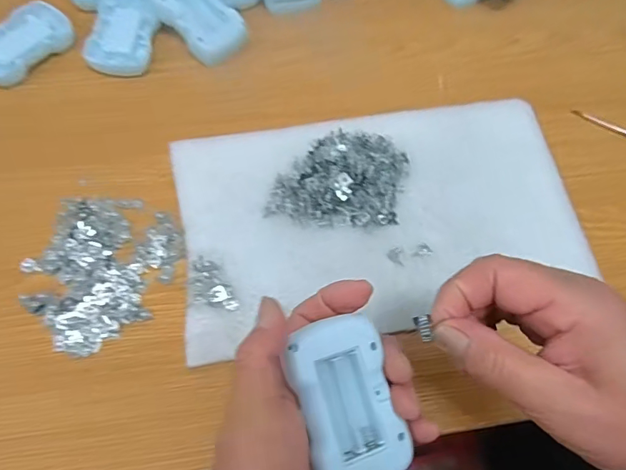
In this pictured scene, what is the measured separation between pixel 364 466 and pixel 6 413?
0.243 metres

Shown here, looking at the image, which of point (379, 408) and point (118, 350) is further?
point (118, 350)

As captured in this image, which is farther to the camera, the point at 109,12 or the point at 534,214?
the point at 109,12

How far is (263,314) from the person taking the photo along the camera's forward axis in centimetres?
22.6

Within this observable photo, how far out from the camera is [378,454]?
0.744ft

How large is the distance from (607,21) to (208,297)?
0.477 metres

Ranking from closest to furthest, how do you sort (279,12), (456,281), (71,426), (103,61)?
(456,281) < (71,426) < (103,61) < (279,12)

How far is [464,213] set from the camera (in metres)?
0.367

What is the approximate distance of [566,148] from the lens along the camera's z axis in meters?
0.423

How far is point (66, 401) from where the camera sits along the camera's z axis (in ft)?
1.028

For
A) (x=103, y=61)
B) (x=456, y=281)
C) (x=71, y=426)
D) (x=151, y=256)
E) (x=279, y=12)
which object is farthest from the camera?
(x=279, y=12)

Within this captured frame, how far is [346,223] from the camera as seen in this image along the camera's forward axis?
0.361m

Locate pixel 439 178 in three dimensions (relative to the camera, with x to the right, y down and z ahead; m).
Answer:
(0.101, -0.043, 0.379)

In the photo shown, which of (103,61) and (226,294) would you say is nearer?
(226,294)

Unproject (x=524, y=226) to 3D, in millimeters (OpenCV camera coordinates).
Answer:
(163, -5, 360)

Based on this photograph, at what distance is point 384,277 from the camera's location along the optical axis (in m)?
0.343

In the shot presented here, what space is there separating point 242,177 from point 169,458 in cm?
21.1

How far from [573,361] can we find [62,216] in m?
0.354

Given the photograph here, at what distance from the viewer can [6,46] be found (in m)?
0.448

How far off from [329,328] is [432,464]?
34.06 inches

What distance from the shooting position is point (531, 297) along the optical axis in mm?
197

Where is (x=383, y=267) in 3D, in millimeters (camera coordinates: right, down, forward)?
(52, 26, 347)

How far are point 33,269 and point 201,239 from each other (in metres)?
0.124
